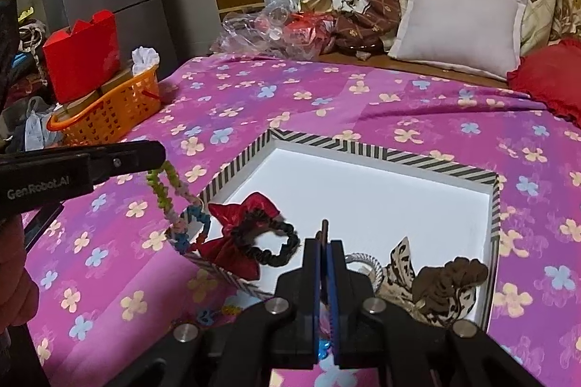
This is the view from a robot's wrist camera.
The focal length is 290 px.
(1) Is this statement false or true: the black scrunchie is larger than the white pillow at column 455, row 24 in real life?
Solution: False.
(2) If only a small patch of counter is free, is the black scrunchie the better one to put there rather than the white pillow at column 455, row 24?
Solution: Yes.
